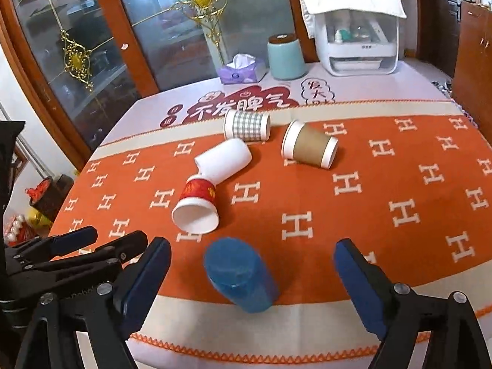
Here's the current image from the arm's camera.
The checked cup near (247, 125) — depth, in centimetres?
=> 46.6 cm or so.
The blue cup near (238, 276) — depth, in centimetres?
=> 20.8 cm or so.
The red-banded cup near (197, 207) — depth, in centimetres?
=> 35.0 cm or so.
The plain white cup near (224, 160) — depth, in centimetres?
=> 41.4 cm or so.
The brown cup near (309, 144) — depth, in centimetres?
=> 38.2 cm or so.
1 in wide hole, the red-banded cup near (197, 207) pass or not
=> no
